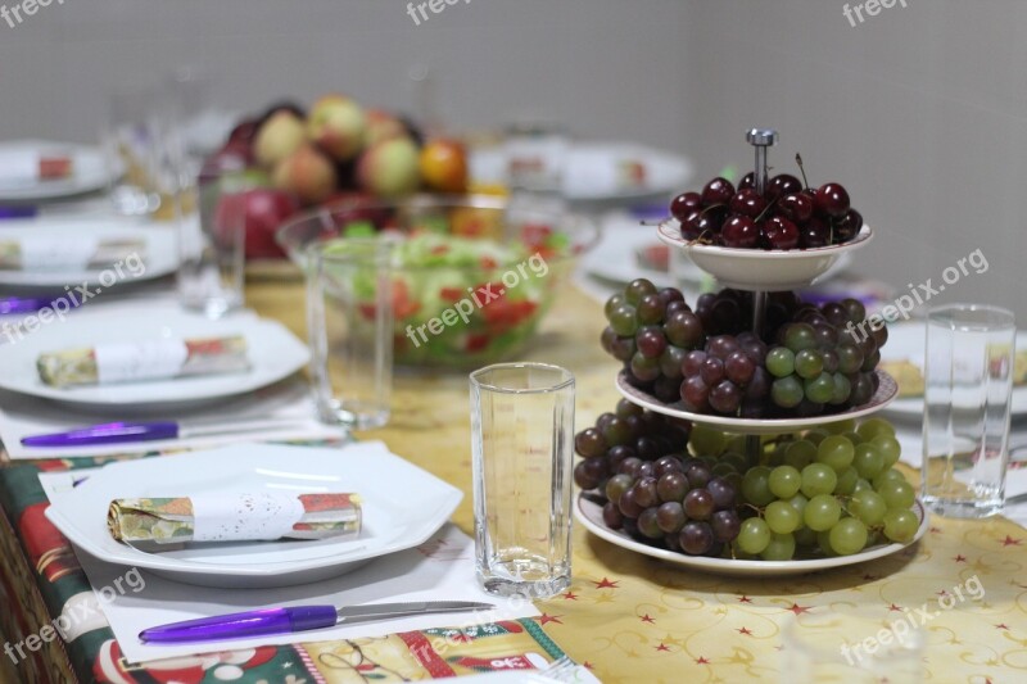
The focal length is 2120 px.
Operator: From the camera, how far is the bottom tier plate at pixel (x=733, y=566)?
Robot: About 4.4 ft
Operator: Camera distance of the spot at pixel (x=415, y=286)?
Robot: About 6.0 ft
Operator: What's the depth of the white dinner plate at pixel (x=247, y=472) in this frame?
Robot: About 5.0 ft
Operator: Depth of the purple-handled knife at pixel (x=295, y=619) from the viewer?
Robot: About 4.2 ft
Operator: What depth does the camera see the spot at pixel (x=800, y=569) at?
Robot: About 4.4 ft
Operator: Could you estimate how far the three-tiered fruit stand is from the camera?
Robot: About 4.5 ft
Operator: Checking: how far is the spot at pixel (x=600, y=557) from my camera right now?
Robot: About 4.6 ft
